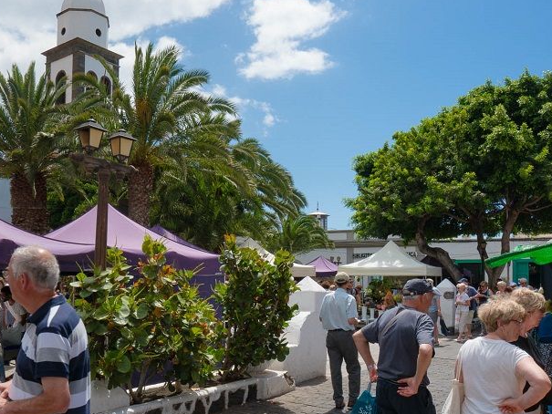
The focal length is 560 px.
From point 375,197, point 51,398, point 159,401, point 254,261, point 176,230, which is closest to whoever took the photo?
point 51,398

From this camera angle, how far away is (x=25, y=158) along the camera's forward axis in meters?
15.7

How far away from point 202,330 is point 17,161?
38.2ft

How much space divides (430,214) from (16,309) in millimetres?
19140

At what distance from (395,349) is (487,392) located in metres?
0.73

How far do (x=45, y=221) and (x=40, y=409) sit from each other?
635 inches

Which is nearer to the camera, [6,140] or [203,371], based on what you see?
[203,371]

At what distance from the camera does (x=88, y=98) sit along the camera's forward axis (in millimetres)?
16553

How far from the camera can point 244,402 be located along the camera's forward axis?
304 inches

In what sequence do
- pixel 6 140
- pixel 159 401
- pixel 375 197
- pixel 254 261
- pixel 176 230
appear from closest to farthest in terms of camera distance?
pixel 159 401
pixel 254 261
pixel 6 140
pixel 176 230
pixel 375 197

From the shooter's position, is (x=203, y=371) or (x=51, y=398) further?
(x=203, y=371)

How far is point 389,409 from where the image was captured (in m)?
4.22

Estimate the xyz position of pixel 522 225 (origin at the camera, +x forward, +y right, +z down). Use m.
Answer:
(25.16, 10.37, 0.89)

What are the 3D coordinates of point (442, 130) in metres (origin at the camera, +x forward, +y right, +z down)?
(23.90, 6.62, -3.02)

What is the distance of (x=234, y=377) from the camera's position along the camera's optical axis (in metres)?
8.07

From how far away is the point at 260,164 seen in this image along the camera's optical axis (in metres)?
21.6

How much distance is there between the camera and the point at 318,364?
10352mm

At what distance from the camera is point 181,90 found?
1612 centimetres

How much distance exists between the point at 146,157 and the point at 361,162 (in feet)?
47.0

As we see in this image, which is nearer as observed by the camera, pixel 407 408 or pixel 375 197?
pixel 407 408

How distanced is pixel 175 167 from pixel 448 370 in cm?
901

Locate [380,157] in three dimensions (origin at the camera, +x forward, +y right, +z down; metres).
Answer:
(25.77, 4.54, -2.14)

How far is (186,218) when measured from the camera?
20667mm
